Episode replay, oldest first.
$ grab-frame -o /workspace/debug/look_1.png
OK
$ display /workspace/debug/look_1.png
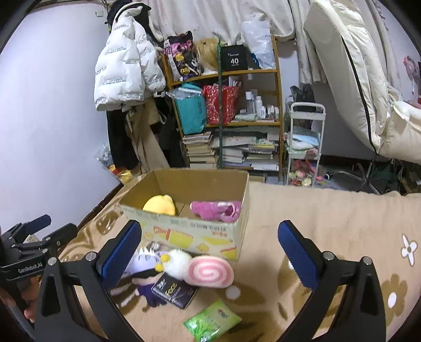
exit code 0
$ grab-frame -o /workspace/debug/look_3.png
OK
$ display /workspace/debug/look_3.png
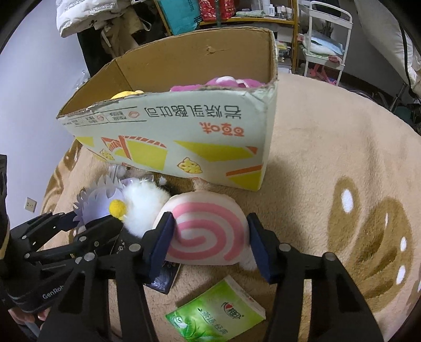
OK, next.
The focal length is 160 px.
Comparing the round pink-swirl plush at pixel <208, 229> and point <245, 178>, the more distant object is point <245, 178>.
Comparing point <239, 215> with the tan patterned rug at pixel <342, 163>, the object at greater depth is the tan patterned rug at pixel <342, 163>.
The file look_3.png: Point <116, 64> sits 19.1 cm from the camera.
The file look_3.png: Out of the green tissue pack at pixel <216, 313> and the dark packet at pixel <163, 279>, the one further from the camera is the dark packet.
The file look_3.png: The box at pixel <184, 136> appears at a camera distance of 10.3 cm.
